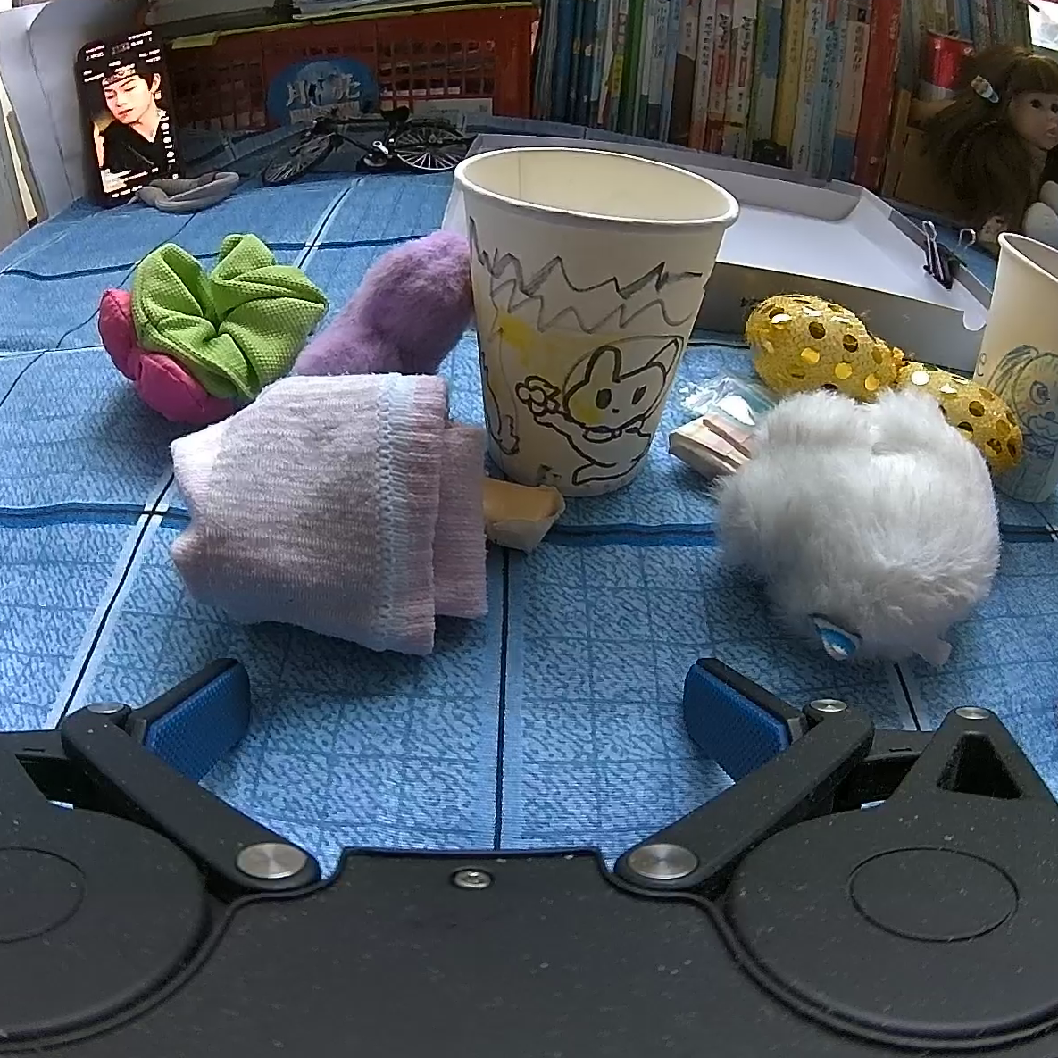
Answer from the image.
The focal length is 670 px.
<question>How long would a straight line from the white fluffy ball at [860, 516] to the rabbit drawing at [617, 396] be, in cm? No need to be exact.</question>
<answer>Approximately 7 centimeters.</answer>
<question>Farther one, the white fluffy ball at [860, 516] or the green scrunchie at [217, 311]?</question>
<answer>It's the green scrunchie.</answer>
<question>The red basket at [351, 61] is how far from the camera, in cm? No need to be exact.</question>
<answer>That's 49 centimeters.</answer>
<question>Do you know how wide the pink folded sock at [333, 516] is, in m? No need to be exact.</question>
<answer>I'd put it at 0.07 meters.</answer>
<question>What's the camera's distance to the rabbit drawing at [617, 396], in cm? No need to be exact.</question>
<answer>Approximately 18 centimeters.</answer>
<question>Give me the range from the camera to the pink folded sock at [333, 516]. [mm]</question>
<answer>About 145 millimeters.</answer>
